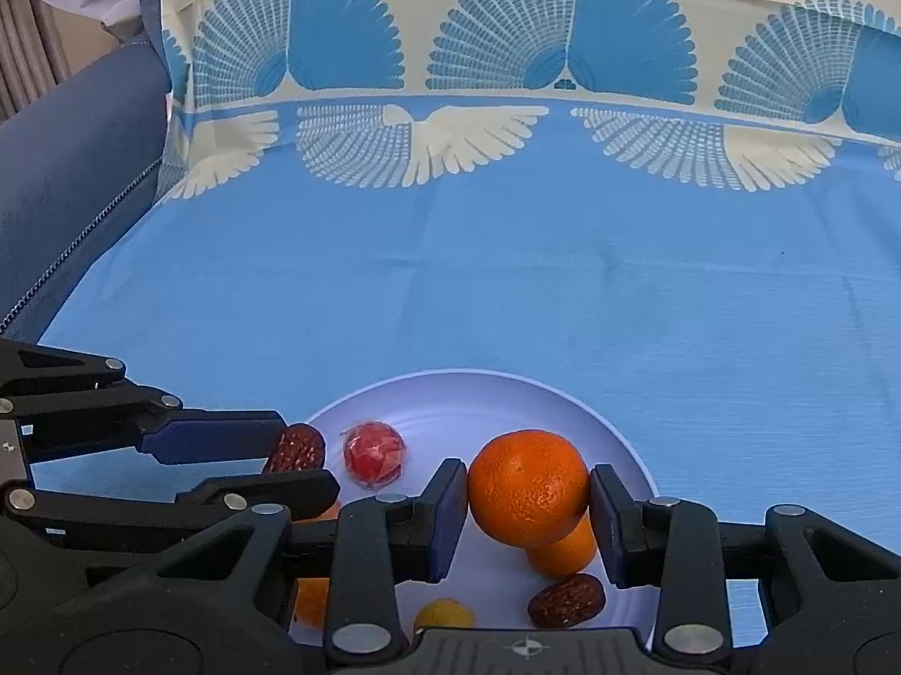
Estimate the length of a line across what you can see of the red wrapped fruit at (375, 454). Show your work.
Physical span ≈ 3.2 cm
Edge pixels: (341, 454), (406, 454)
Span in the image = 406 − 341 = 65 px
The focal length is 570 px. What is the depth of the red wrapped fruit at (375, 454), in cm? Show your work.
Depth = focal length × physical span ÷ span in the image = 570 × 3.2 ÷ 65 = 28.1 cm
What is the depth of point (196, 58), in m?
0.519
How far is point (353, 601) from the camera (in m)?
0.064
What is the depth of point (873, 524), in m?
0.241
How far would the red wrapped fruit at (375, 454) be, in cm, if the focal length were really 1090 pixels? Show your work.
Depth = focal length × physical span ÷ span in the image = 1090 × 3.2 ÷ 65 = 53.7 cm
